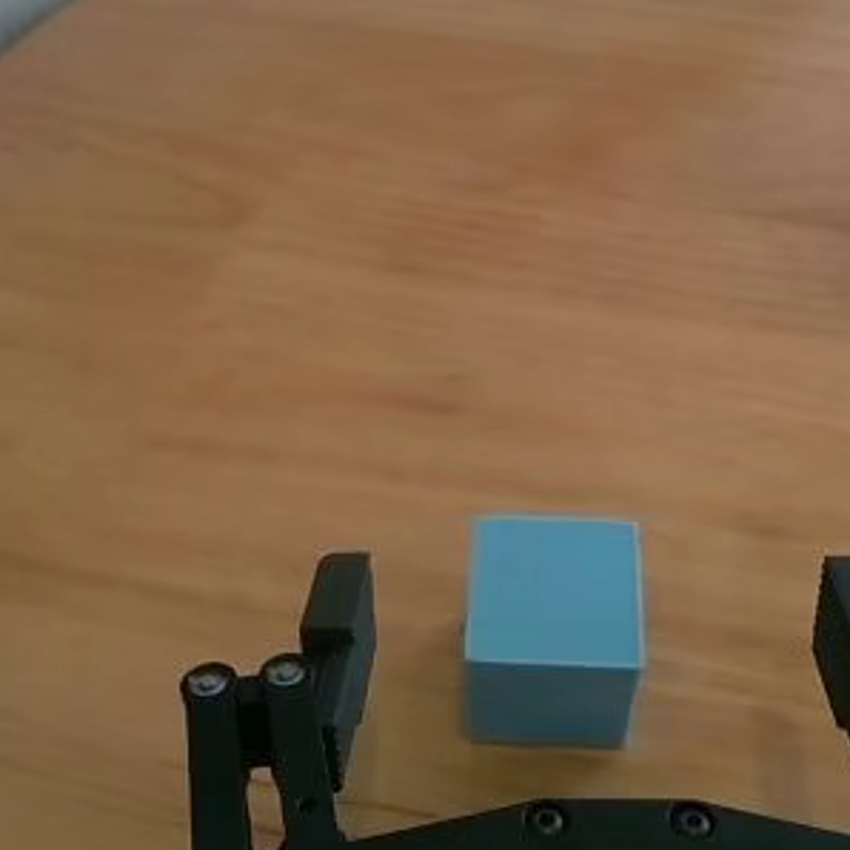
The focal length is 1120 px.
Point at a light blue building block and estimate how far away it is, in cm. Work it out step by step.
Location: (554, 634)
Opposite edges: (554, 517), (554, 743)
Size in the image = 743 - 517 = 226 px
Physical size: about 4.1 cm
Distance = focal length * physical size / size in the image = 1120 * 4.1 / 226 = 20.3 cm
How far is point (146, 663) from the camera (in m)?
0.218
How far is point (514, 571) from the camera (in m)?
0.200
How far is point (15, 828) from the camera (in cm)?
19.4
